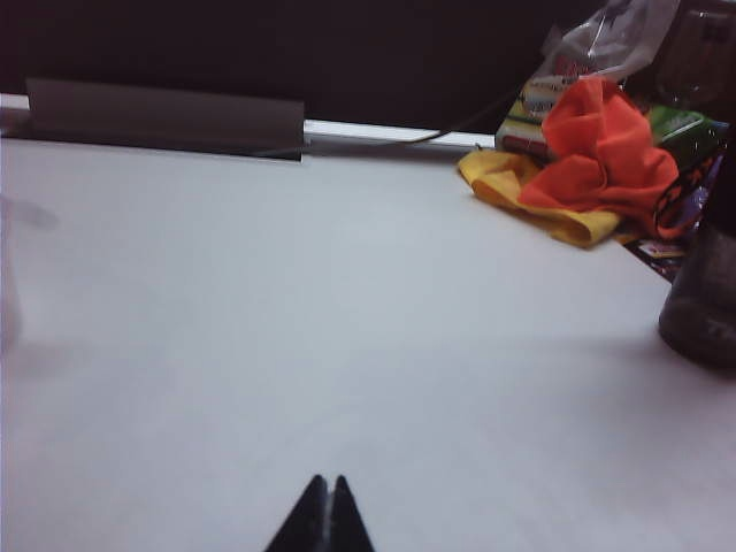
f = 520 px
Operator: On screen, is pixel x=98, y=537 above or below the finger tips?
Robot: In the photo, pixel x=98, y=537 is below the finger tips.
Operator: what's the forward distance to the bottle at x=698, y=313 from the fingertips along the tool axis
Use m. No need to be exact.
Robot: I'd say 0.26m.
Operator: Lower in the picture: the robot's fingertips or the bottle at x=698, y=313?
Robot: The robot's fingertips are lower in the picture.
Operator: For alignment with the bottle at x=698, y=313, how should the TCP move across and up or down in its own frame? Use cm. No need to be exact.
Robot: It's 24cm to the right and 14cm down in the gripper's frame.
